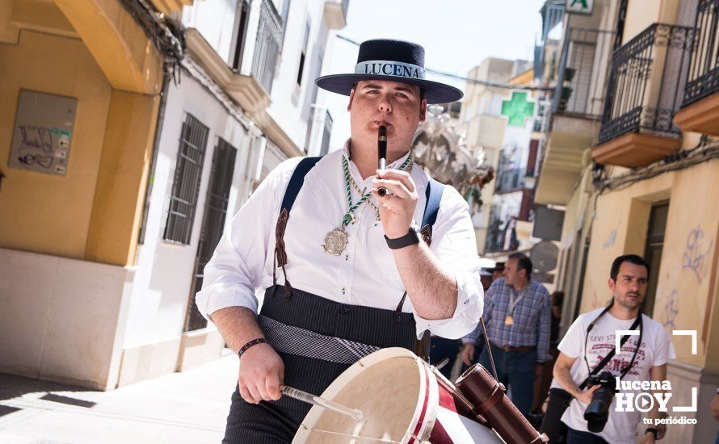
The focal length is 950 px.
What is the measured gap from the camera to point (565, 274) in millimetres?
18859

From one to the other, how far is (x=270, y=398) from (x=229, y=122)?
10.6m

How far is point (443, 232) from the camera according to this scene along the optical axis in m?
2.75

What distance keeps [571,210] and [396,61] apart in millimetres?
18962

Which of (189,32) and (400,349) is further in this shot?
(189,32)

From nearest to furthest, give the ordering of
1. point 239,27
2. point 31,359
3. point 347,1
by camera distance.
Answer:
point 31,359
point 239,27
point 347,1

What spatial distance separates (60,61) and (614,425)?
6177 millimetres

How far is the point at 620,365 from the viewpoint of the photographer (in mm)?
5746

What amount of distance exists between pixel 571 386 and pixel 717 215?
332cm

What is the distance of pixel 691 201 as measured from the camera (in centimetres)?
927

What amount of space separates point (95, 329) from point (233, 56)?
194 inches

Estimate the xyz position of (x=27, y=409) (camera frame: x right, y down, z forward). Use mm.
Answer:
(-2524, 1426, 7250)

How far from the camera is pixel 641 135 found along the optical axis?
10.6 meters

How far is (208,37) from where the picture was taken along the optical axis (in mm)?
10836

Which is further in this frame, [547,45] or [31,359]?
[547,45]

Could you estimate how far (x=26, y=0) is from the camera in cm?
879

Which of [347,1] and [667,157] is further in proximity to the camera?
[347,1]

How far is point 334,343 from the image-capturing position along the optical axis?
8.81ft

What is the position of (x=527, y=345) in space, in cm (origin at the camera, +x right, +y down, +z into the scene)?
(163, 121, 929)

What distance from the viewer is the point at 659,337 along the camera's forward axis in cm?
582

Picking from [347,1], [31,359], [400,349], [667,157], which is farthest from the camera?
[347,1]

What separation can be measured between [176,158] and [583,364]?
5739 mm

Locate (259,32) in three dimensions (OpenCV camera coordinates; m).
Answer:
(-1.38, -2.62, 13.21)
